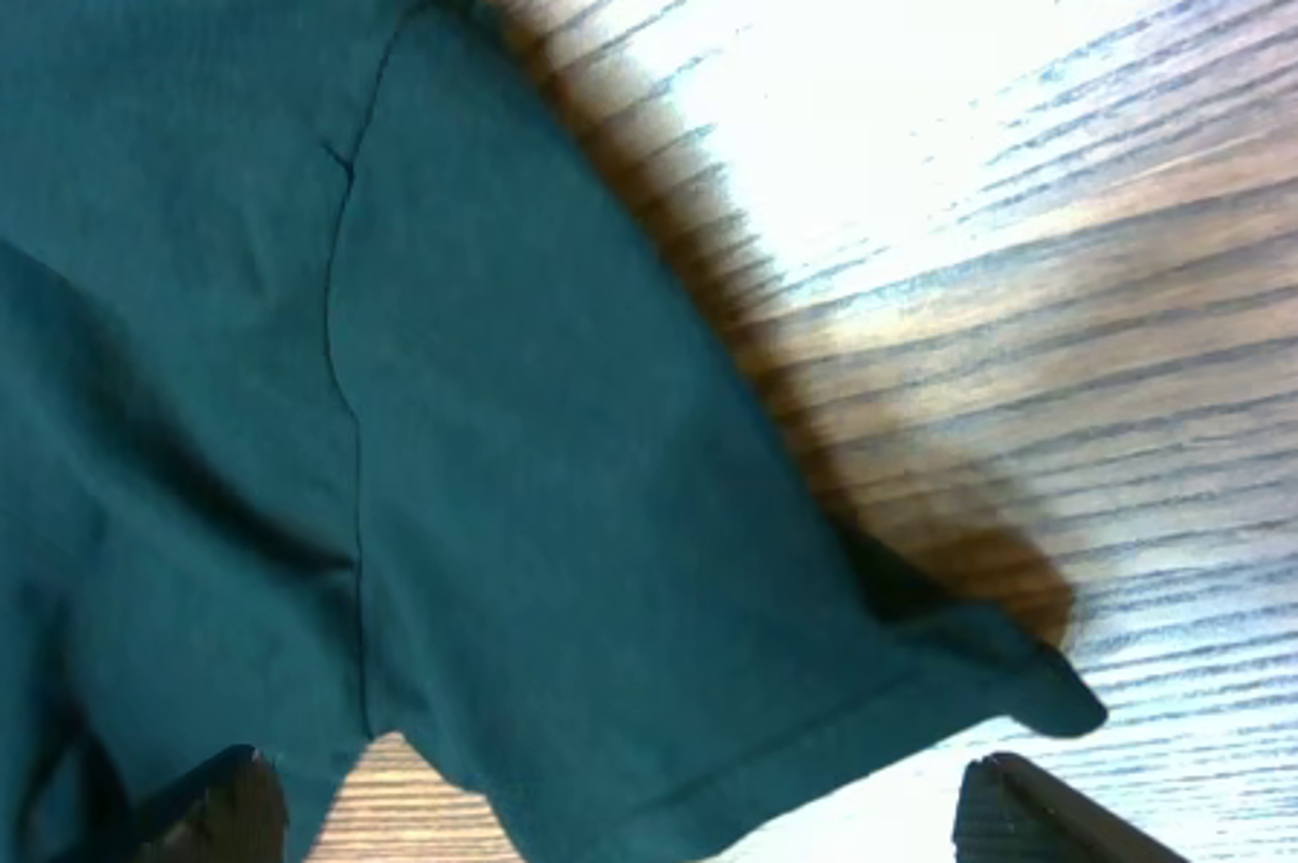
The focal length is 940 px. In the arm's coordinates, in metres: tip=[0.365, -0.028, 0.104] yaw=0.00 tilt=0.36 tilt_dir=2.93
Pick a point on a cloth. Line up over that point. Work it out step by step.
Cloth: pixel (236, 432)
Spot straight below the gripper: (798, 466)
Error right in the image ~ -0.132 m
Error up in the image ~ -0.007 m (measured parallel to the ground, though from here the point appears above the landing spot)
Image right, in the arm's axes = (cos(yaw), sin(yaw)) = (cos(0.00), sin(0.00)) = (1.000, 0.000)
Image up, in the arm's axes = (-sin(yaw), cos(yaw)) = (0.000, 1.000)
Move = error right * image right + error up * image up = -0.132 * (1.000, 0.000) + (-0.007) * (0.000, 1.000) = (-0.132, -0.007) m
New position = tip + move = (0.365, -0.028) + (-0.132, -0.007) = (0.233, -0.035) m
Distance to move = sqrt((-0.132)**2 + (-0.007)**2) = 0.132 m
Lined up before the move (within 0.02 m)? 0.132 >= 0.02, so no
